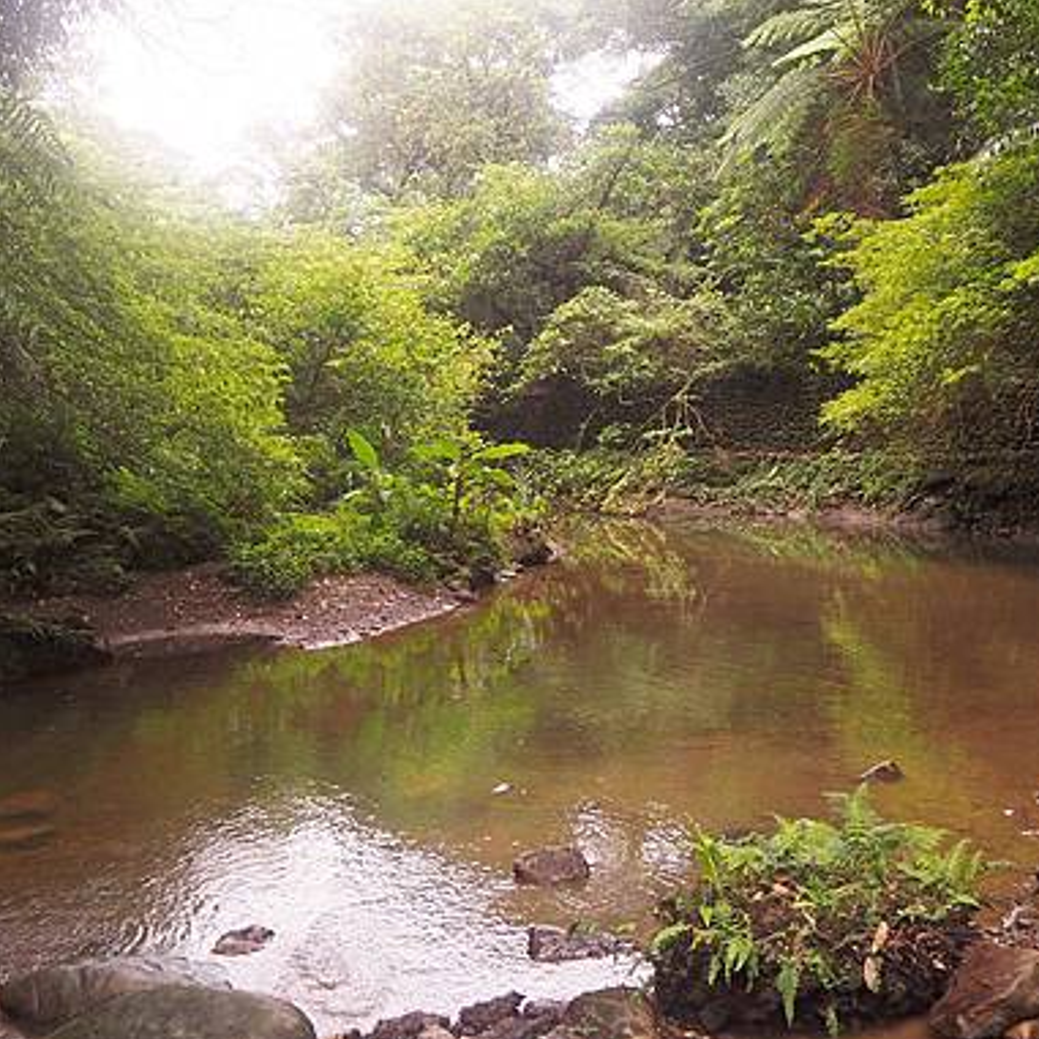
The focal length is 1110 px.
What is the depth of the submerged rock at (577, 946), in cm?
409.4
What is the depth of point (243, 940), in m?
4.242
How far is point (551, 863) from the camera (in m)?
4.699
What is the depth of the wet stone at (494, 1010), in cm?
359.4
